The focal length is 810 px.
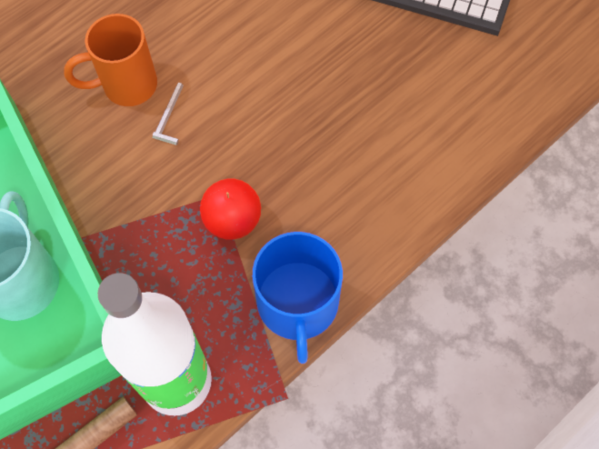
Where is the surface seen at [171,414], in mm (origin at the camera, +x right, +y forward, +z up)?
(-135, 847, -201)

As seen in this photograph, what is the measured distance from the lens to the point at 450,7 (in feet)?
3.397

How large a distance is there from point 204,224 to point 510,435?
0.862 meters

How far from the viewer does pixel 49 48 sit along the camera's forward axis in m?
1.034

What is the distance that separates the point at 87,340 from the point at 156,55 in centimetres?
37.8

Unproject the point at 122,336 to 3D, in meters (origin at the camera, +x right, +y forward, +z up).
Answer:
(-0.143, 0.645, -0.090)

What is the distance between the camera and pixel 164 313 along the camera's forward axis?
664mm

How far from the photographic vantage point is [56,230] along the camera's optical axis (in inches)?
36.62

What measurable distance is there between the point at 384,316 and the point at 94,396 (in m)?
0.819

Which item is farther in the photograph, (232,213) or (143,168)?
(143,168)

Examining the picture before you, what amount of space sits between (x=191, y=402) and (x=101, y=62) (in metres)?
0.396

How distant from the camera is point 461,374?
5.040ft

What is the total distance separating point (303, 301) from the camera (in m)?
0.895

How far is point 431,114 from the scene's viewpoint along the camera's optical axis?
0.994 metres

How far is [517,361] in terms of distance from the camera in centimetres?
154.6
